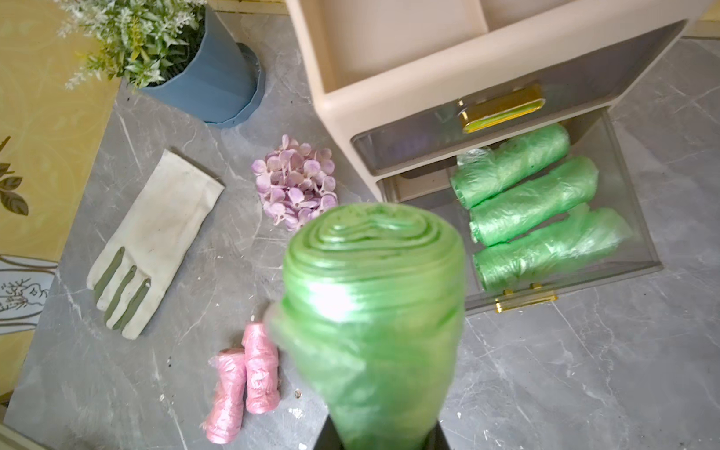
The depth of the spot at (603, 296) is 0.321 meters.
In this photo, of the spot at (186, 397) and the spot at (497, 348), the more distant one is the spot at (186, 397).
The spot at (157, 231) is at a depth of 0.477 meters.
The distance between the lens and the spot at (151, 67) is 0.335 meters.
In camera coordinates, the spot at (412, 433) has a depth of 0.067 meters.
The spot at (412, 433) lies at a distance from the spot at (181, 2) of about 0.418 meters.
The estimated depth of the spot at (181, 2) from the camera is 0.327 meters.
